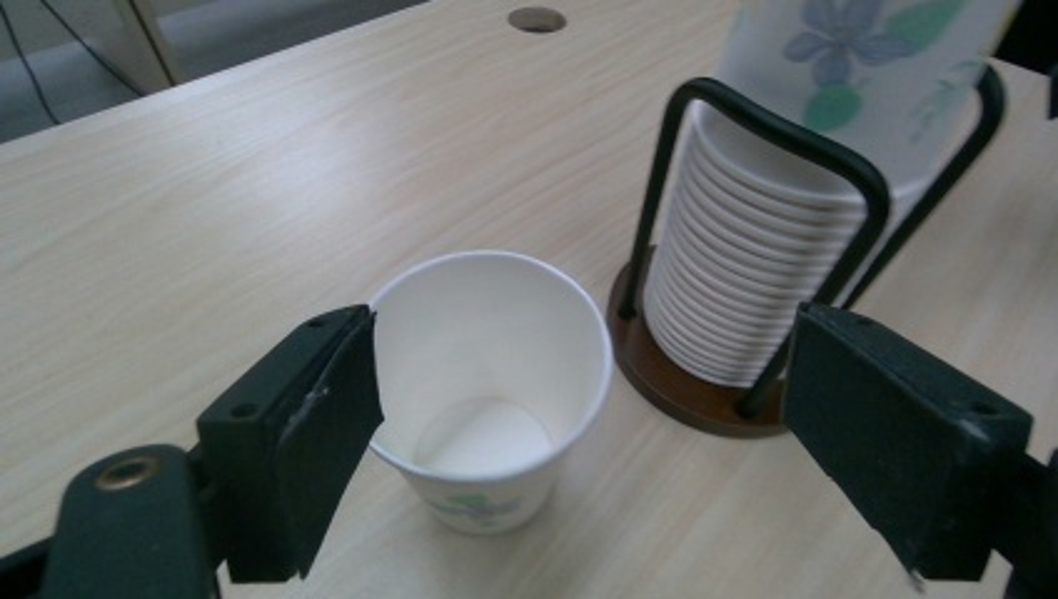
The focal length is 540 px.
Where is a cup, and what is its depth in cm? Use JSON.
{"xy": [492, 380], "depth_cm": 21.8}
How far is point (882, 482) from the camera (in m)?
0.07
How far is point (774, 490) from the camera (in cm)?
20.9
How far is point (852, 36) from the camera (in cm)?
12.1
